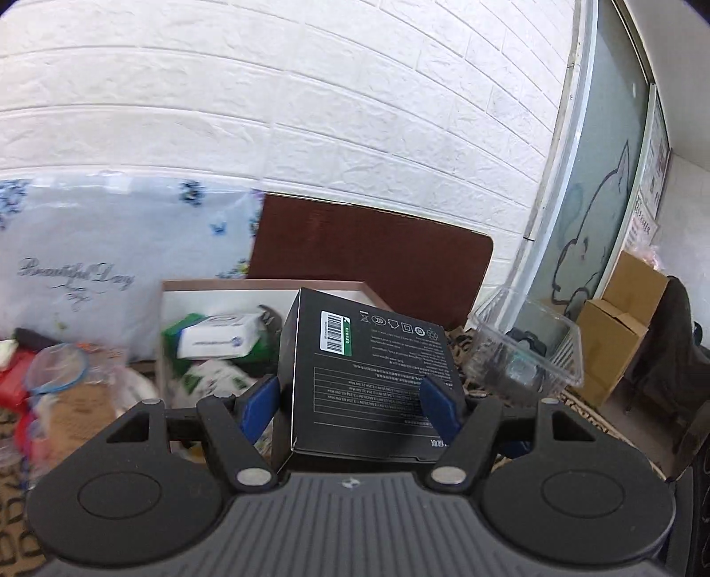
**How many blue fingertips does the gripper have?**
The gripper has two blue fingertips.

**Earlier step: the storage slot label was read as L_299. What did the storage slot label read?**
L_299

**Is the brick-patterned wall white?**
Yes

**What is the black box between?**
The black box is between the gripper's two blue-tipped fingers.

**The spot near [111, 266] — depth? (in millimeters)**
330 mm, roughly.

